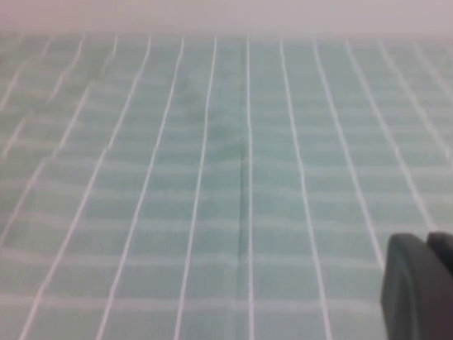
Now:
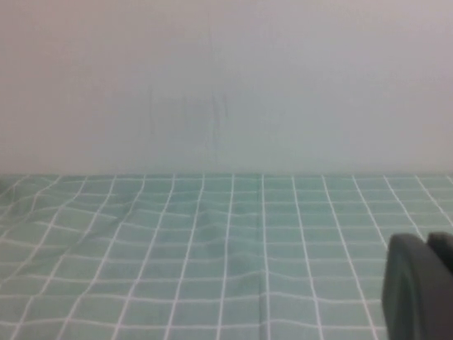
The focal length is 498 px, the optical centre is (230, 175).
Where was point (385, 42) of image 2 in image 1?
out of view
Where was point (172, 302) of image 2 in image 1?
[145, 165]
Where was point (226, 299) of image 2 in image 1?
[204, 162]
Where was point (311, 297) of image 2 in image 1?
[295, 162]
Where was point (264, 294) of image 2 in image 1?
[245, 159]
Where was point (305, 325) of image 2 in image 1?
[288, 187]
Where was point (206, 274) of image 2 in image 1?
[183, 140]
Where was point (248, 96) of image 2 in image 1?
out of view
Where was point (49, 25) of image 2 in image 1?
out of view
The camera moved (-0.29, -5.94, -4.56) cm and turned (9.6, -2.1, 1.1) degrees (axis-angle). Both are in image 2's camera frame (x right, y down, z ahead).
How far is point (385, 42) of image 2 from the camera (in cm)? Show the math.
Same point in image 1: out of view, so can't triangulate
Estimated depth ≈ 71.4 cm
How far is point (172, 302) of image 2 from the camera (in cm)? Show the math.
Same point in image 1: (145, 165)
Lens distortion: small
With the camera's turn undone = (145, 165) rotated by (-9.6, 2.1, -1.1) degrees = (164, 250)
Shift in y = 250 − 302 = -52 px
Pixels from centre = 250 − 175 = 75 px
Depth = (focal length × move down − pixels from centre × move ahead) ÷ shift = (498 × (-5.94) − 75 × (-4.56)) ÷ (-52) = (-2958.12 − (-342)) ÷ (-52) = -2616.12 ÷ (-52) = 50.3 cm
